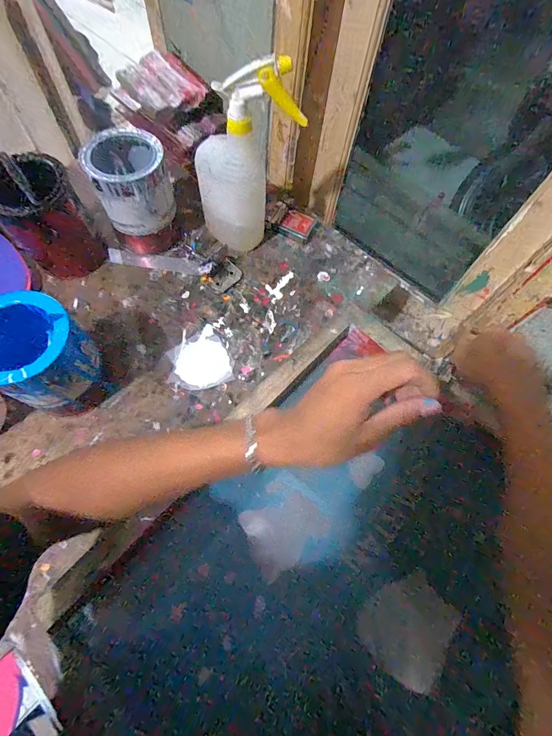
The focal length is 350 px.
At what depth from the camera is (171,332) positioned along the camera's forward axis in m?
0.531

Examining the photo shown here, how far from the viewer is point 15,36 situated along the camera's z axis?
1.046m

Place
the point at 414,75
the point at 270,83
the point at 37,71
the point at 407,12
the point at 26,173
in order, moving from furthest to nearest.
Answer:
the point at 37,71 → the point at 414,75 → the point at 407,12 → the point at 26,173 → the point at 270,83

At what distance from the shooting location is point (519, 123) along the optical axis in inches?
24.65

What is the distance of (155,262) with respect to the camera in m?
0.584

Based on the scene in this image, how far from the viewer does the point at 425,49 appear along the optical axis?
0.601 meters

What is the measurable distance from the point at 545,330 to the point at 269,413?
17.02 inches

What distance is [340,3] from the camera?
457 millimetres

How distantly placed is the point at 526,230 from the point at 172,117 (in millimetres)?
579

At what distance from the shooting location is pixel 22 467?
0.463 metres

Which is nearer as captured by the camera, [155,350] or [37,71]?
[155,350]

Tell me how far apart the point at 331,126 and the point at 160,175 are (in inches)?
11.96

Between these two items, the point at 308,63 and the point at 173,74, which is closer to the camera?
the point at 308,63

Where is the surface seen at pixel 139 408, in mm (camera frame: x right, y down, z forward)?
(-190, 56, 483)

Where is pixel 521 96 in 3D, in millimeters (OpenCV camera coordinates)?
(423, -471, 601)

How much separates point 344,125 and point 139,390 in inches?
21.05

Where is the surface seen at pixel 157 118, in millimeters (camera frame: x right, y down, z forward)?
(-199, -419, 582)

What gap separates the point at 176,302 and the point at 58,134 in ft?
4.216

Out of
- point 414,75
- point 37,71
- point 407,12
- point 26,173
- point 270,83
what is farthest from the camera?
point 37,71

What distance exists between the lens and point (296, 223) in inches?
24.54

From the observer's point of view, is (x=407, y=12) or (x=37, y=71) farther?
(x=37, y=71)

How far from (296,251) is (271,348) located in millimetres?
192

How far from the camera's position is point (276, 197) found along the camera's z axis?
0.643 m
